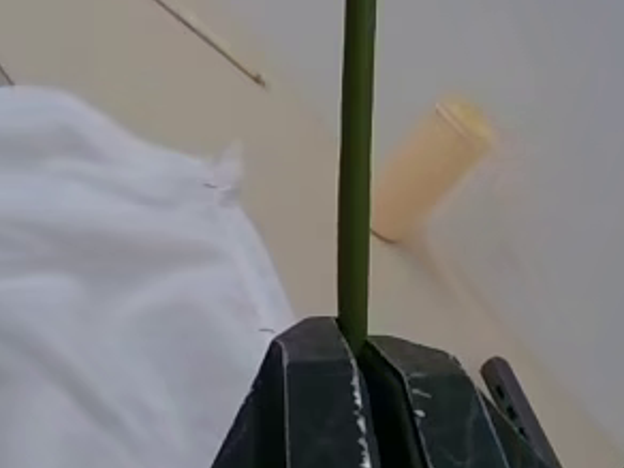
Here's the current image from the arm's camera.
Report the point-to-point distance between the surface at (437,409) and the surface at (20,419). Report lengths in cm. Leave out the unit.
23.5
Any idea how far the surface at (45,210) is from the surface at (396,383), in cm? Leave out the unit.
31.9
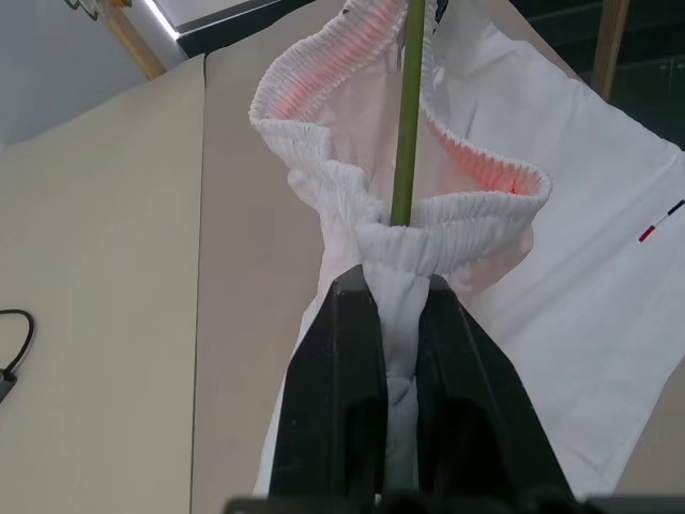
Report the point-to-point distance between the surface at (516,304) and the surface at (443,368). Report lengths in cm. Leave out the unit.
23.1
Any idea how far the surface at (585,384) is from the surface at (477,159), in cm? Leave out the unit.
18.5
